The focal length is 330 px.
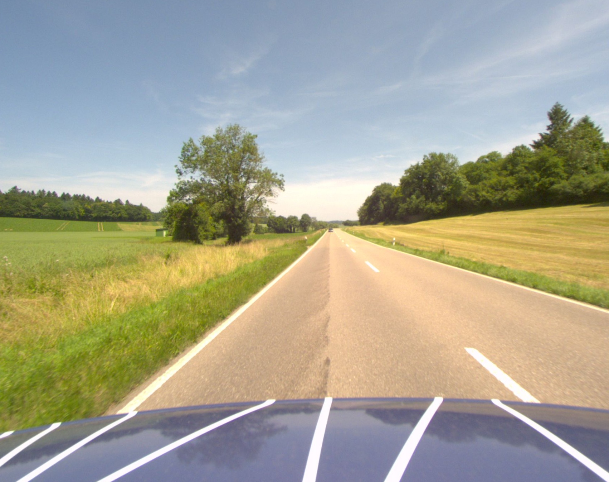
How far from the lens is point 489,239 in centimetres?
4043

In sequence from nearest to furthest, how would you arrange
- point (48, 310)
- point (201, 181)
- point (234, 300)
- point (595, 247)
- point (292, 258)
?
point (234, 300) → point (48, 310) → point (292, 258) → point (595, 247) → point (201, 181)

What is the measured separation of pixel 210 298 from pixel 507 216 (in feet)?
242

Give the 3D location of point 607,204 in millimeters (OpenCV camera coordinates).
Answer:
(55755, -6768, 55458)

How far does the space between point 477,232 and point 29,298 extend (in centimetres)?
5255

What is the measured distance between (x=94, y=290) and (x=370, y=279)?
920cm

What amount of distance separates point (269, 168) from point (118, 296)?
186ft

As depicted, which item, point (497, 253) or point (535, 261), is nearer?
point (535, 261)

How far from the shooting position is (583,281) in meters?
13.2

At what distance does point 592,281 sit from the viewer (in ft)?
42.6

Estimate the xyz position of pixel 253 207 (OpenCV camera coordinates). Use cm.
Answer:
(-864, -583, 5768)

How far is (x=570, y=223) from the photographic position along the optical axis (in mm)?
41405

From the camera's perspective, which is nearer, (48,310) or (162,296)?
(48,310)

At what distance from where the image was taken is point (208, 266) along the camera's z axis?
1573 centimetres

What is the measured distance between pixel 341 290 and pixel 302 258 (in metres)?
10.8

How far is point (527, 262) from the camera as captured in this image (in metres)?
21.3

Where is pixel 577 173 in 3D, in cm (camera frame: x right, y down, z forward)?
(6403, -1560, 7108)

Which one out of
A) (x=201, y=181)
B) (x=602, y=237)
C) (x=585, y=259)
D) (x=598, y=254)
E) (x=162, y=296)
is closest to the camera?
(x=162, y=296)

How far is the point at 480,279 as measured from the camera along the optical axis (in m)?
10.6

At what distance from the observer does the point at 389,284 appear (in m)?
9.75

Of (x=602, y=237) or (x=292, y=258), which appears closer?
(x=292, y=258)

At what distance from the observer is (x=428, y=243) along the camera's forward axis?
4367 cm

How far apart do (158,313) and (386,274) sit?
300 inches
